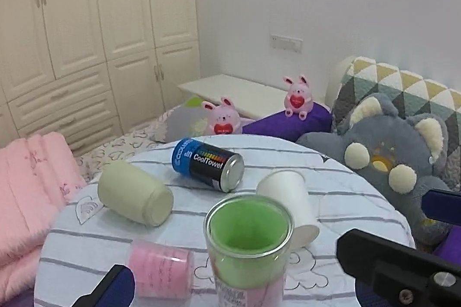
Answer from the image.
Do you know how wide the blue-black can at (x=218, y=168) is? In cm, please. 5.9
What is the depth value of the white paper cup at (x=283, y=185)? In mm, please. 338
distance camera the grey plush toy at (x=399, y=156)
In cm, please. 74.2
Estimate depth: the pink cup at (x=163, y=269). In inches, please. 10.1
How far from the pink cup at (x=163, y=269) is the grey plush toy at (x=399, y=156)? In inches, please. 30.6
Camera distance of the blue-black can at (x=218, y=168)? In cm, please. 39.6
